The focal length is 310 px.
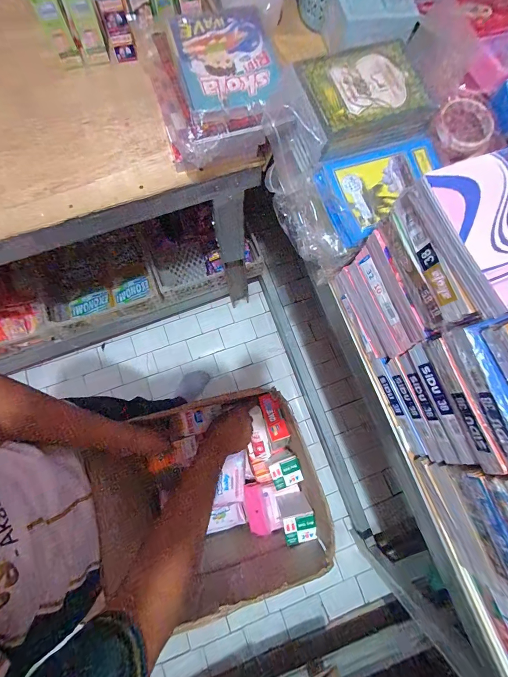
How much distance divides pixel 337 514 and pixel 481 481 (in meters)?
0.965

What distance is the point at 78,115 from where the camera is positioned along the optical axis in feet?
2.094

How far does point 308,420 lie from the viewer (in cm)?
128.0

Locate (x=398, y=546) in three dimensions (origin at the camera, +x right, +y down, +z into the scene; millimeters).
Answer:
(495, 713, 1067)

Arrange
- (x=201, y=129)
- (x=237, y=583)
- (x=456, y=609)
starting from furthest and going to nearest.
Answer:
(x=456, y=609) → (x=237, y=583) → (x=201, y=129)

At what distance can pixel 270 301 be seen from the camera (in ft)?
4.607

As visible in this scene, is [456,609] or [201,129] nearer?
[201,129]

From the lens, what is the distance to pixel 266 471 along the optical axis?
2.343 ft

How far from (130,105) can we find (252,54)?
0.268 m

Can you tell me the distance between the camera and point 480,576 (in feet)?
1.436

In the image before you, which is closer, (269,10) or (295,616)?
(269,10)

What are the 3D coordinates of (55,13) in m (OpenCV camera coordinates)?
(-0.382, -0.624, 0.597)

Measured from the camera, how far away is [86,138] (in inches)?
24.48

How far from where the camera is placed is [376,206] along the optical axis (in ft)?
1.695

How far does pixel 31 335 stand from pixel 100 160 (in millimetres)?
742

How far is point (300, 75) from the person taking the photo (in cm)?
50.0

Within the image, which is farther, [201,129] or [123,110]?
[123,110]

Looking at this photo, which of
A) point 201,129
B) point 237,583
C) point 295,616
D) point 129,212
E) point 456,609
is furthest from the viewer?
point 295,616

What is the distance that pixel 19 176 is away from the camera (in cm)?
58.9

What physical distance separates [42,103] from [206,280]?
2.097 ft

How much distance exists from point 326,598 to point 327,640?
127 mm

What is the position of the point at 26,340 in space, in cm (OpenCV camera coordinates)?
(-80.6, 0.7, 109.9)

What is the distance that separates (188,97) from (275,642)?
158.9 centimetres
